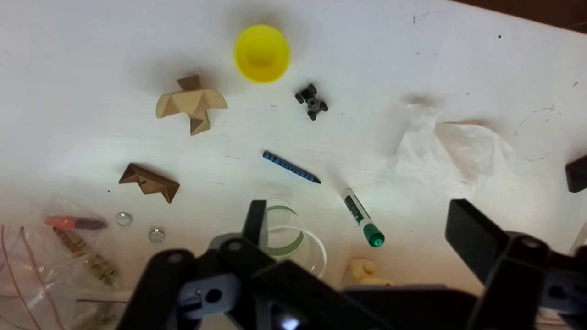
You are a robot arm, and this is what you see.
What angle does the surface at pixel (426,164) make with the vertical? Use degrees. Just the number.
76
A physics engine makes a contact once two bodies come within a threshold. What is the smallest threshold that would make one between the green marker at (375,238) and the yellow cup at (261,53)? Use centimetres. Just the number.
17
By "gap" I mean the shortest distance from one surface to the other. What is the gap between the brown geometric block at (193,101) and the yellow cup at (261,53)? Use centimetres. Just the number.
3
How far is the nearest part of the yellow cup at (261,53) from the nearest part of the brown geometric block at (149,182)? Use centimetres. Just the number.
16
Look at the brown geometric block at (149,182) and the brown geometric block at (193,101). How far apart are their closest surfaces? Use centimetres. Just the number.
7
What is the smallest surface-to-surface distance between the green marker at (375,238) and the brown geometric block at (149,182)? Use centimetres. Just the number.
21
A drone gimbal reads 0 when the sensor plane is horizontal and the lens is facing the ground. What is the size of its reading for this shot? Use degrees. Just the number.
21
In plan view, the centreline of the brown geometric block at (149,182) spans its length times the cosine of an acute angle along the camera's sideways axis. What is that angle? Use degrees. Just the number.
30
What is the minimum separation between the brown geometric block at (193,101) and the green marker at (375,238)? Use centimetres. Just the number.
19
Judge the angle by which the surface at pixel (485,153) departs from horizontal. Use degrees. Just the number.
25
